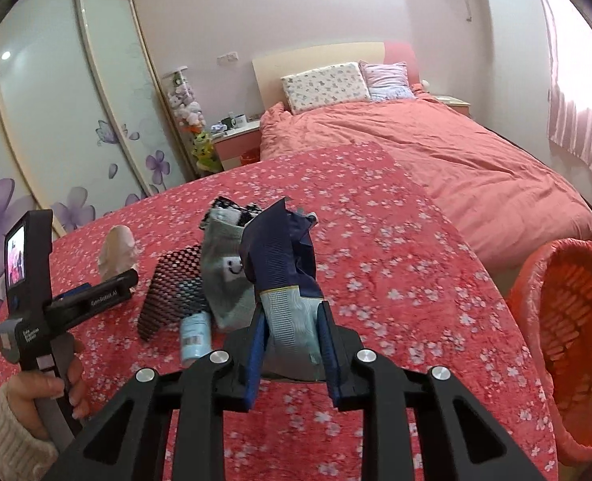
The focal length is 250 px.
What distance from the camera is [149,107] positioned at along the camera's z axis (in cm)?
152.2

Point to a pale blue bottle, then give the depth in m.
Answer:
(195, 335), 0.168 m

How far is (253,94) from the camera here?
186.7 centimetres

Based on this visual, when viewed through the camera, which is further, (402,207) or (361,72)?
(361,72)

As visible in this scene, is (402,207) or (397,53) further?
(397,53)

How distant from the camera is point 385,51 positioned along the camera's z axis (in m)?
1.591

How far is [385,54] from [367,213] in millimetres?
2202

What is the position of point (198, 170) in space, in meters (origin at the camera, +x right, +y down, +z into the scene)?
(-0.931, -0.674, 2.170)

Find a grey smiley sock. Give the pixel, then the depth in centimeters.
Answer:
[224, 276], 18.5 centimeters

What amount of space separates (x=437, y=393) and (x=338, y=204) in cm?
25.3

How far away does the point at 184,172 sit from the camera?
6.754ft

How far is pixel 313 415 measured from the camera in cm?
12.6

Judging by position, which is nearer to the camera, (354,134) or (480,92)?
(354,134)

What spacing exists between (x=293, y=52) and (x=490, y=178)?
1761 millimetres

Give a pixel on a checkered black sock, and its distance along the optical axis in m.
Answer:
(174, 292), 0.224 m

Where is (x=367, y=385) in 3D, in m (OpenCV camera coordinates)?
(0.022, 0.045, 0.065)

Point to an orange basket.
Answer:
(567, 341)

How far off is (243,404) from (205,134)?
2186 millimetres

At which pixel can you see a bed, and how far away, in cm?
(455, 164), 80.3 cm

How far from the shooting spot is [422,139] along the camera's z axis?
1034 millimetres

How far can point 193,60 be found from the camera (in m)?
1.571

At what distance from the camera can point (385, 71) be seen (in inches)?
64.47
